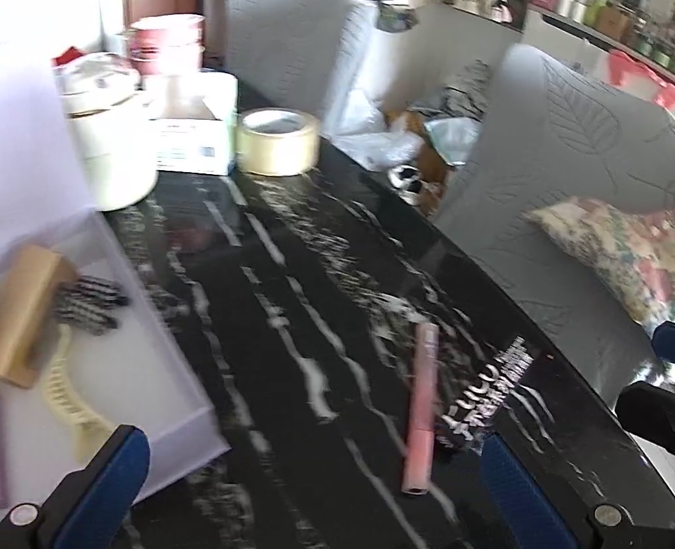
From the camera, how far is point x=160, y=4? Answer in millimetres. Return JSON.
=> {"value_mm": 2797}
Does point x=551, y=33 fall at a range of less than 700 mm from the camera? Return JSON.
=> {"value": false}
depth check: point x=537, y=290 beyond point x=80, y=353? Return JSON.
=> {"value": true}
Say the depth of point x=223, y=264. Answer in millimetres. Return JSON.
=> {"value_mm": 343}
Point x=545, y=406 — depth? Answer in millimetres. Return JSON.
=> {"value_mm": 276}
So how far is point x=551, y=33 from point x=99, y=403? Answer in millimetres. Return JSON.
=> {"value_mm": 1770}
